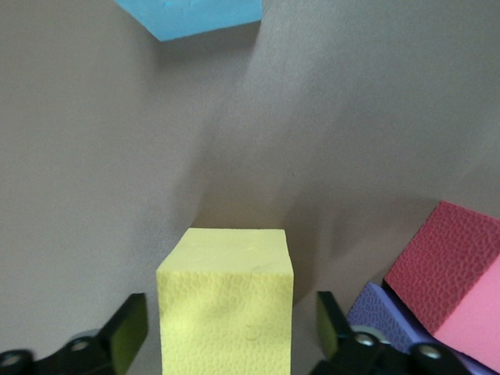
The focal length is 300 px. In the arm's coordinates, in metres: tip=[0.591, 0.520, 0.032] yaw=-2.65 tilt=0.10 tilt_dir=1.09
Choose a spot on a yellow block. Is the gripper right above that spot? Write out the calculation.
Yellow block: pixel (227, 313)
Spot straight below the gripper: (231, 298)
Offset right in the image ≈ 0.002 m
Offset up in the image ≈ 0.010 m (as if seen from straight overhead; perspective puts the point's pixel below the landing spot)
Image right, in the arm's axes = (cos(yaw), sin(yaw)) = (cos(-2.65), sin(-2.65)) = (-0.882, -0.472)
Image up, in the arm's axes = (-sin(yaw), cos(yaw)) = (0.472, -0.882)
Move = offset right * image right + offset up * image up = 0.002 * (-0.882, -0.472) + 0.010 * (0.472, -0.882) = (0.003, -0.010) m
Goal = tip + move = (0.591, 0.520) + (0.003, -0.010) = (0.594, 0.510) m
Distance to move = sqrt(0.003^2 + (-0.010)^2) = 0.010 m
Lined up (within 0.02 m)? 0.010 < 0.02, so yes
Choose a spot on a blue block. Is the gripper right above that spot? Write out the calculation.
Blue block: pixel (196, 16)
Spot straight below the gripper: (231, 298)
Offset right in the image ≈ -0.014 m
Offset up in the image ≈ 0.145 m
Image right, in the arm's axes = (cos(yaw), sin(yaw)) = (cos(-2.65), sin(-2.65)) = (-0.882, -0.472)
Image up, in the arm's axes = (-sin(yaw), cos(yaw)) = (0.472, -0.882)
Move = offset right * image right + offset up * image up = -0.014 * (-0.882, -0.472) + 0.145 * (0.472, -0.882) = (0.081, -0.121) m
Goal = tip + move = (0.591, 0.520) + (0.081, -0.121) = (0.672, 0.399) m
Distance to move = sqrt(0.081^2 + (-0.121)^2) = 0.146 m
Lined up (within 0.02 m)? 0.146 >= 0.02, so no
